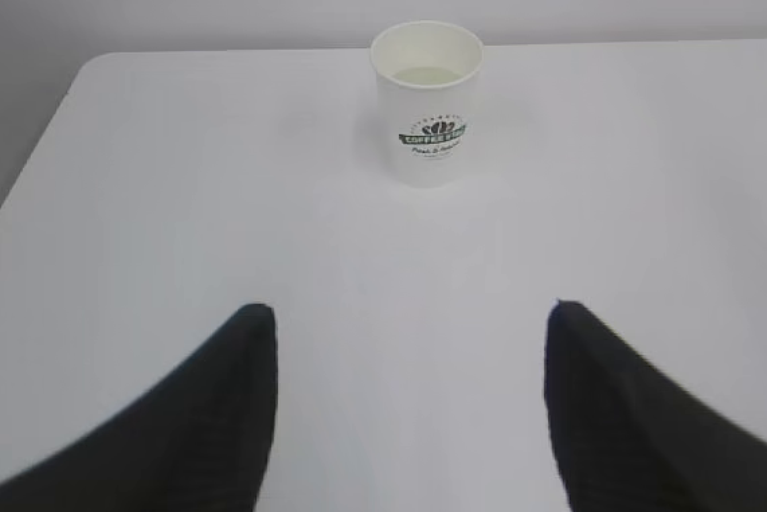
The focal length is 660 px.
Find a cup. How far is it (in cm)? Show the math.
Position in the image: (427, 62)
Opposite edges: (427, 20), (427, 186)
Apparent span = 186 − 20 = 166 px
Real span ≈ 13.2 cm
Depth = focal length × real span / apparent span = 660 × 13.2 / 166 = 52.5 cm
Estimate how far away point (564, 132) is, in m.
0.585
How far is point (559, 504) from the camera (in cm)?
36.3
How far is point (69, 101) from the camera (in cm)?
63.7
